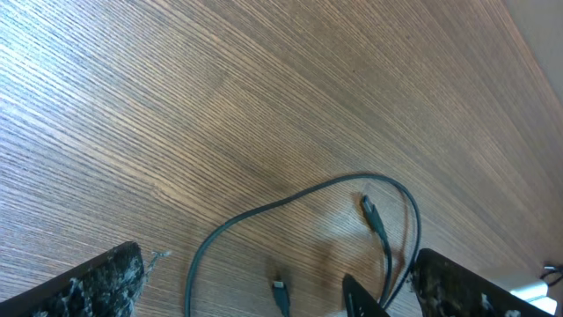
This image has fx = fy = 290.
* **the point at (518, 268) vs the point at (166, 113) farther:** the point at (518, 268)
* **farther object (the point at (162, 147) | the point at (410, 27)):** the point at (410, 27)
* **camera-to-point at (493, 90) distance:** 355 mm
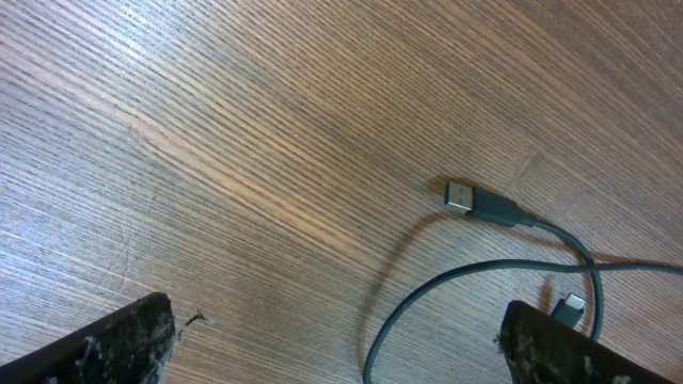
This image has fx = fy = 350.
* **the point at (418, 141) vs the point at (526, 289) farther:** the point at (526, 289)
* **farther object (the point at (601, 173) | the point at (204, 38)):** the point at (601, 173)
* **camera-to-point at (186, 95) distance:** 143 mm
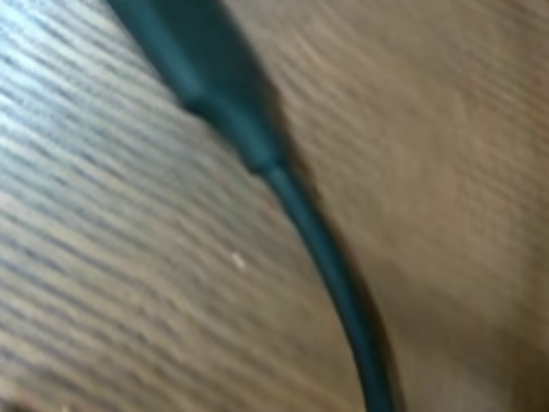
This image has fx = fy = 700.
* **camera-to-point at (13, 159) distance:** 105 mm
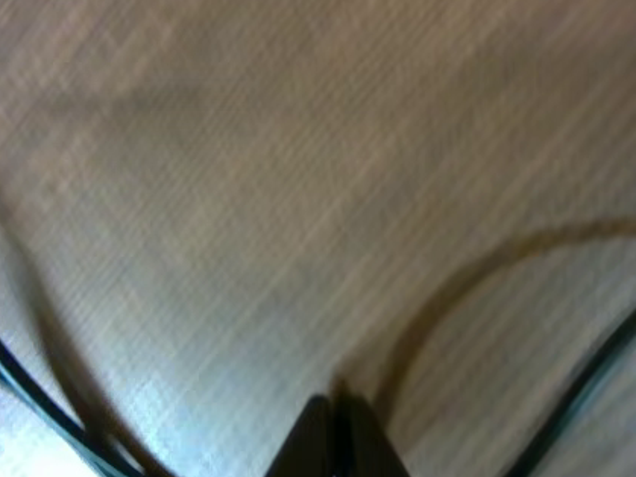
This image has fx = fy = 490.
* **camera-to-point at (14, 312) distance:** 112 mm
